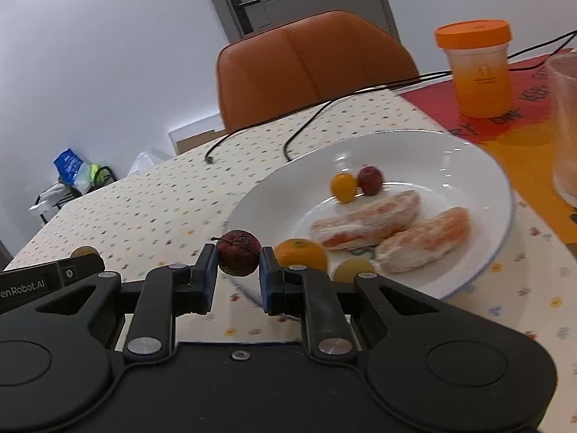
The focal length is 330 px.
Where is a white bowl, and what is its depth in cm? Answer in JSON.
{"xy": [450, 172], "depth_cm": 21.4}
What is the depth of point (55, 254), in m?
0.416
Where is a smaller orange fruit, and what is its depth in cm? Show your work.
Location: (343, 184)
Edges: (334, 176), (354, 197)
Span in pixels = √((354 - 334)² + (197 - 176)²) = 29 px
Actual span ≈ 2.4 cm
Depth = focal length × actual span / span in pixels = 330 × 2.4 / 29 = 27.3 cm
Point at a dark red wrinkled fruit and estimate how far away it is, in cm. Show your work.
Location: (237, 247)
Edges: (233, 230), (244, 276)
Span in pixels = √((244 - 233)² + (276 - 230)²) = 47 px
Actual span ≈ 2.1 cm
Depth = focal length × actual span / span in pixels = 330 × 2.1 / 47 = 14.7 cm
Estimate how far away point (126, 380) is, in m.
0.046
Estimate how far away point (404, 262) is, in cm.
16.7
